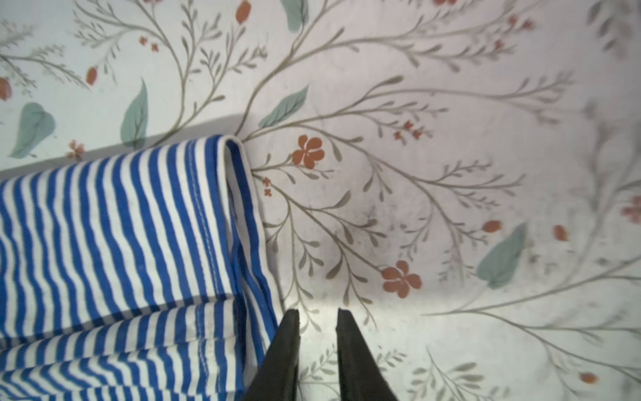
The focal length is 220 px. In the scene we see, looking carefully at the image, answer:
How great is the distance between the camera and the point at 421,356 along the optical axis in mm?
117

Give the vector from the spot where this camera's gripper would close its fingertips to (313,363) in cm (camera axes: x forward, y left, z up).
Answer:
(2.8, 0.2, -3.6)

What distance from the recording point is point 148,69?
113 mm

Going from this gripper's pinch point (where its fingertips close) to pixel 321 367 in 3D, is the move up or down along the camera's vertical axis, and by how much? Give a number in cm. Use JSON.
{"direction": "down", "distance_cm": 3.7}

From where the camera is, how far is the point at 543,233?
0.349 ft

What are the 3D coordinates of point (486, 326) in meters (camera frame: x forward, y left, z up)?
(0.113, -0.085, -0.062)

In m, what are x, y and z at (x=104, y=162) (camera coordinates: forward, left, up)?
(0.108, 0.103, 0.015)

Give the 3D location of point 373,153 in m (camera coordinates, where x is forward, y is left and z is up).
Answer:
(0.109, -0.026, 0.019)

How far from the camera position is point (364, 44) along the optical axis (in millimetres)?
104

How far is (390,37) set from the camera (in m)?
0.10

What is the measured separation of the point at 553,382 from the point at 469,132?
4.97 inches

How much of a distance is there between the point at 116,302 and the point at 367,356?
0.13 meters

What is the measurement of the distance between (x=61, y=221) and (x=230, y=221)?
9.0 cm

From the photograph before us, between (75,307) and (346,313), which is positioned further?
(75,307)

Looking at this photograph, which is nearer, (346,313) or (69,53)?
(346,313)

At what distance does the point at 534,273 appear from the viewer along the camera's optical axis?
109 millimetres

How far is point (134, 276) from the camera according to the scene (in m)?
0.11

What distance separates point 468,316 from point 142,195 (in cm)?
16.9

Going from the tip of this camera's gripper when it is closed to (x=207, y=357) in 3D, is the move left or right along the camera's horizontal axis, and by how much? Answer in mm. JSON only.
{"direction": "left", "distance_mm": 52}

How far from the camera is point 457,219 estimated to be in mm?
109

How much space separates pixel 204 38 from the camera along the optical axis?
0.11m

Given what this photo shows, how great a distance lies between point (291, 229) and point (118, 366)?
4.21 inches

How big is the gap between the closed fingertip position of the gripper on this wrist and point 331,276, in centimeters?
2.6

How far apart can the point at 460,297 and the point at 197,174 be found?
13.8cm
